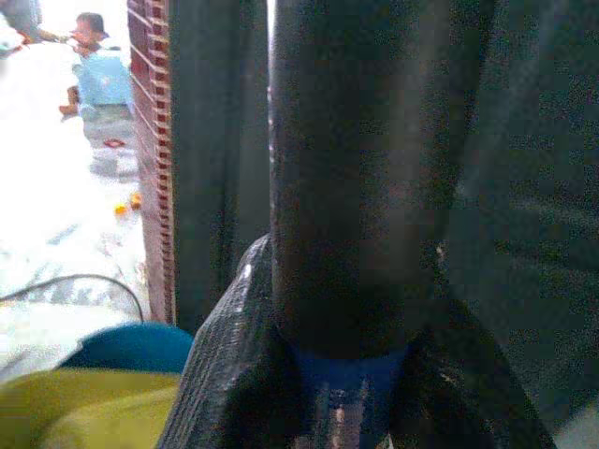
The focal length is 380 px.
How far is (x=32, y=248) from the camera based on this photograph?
1.20 m

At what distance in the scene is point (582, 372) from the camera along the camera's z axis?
0.82 meters

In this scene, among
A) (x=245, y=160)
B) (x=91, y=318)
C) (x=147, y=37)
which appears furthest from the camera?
(x=91, y=318)

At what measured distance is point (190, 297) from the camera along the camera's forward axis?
0.79 metres

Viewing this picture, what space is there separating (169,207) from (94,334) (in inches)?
11.59

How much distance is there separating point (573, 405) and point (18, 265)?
1.53 metres

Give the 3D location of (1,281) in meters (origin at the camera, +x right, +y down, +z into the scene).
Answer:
(-0.852, 0.178, 1.078)

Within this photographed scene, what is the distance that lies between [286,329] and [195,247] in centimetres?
68.8

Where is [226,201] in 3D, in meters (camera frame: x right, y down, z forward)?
(-0.132, -0.031, 0.675)

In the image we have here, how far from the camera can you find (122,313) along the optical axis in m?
1.05

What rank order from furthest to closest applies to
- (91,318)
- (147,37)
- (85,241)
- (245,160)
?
(85,241)
(91,318)
(245,160)
(147,37)

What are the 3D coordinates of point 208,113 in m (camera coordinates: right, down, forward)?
(-0.140, -0.158, 0.571)

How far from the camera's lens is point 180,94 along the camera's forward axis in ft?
1.76

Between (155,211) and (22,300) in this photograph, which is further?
(22,300)

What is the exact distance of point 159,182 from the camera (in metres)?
0.61

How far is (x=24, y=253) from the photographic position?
46.20 inches

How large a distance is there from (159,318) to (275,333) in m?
0.91

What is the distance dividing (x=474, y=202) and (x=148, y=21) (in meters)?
0.54

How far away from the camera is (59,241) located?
1.24 m

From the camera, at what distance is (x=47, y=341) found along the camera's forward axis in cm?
94.7

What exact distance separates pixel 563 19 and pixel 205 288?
2.389ft

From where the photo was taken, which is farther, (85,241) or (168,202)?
(85,241)

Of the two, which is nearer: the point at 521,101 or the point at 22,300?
the point at 521,101
